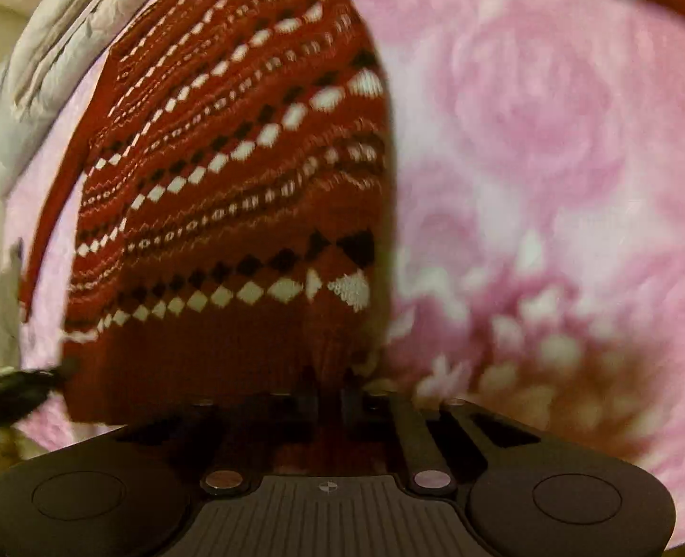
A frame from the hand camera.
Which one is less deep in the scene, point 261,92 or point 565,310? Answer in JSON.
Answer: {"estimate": "point 565,310"}
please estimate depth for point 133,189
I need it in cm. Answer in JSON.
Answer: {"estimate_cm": 24.9}
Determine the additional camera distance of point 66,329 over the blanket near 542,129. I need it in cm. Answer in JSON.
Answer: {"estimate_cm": 18.3}
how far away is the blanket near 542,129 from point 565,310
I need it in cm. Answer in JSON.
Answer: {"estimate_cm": 7.8}
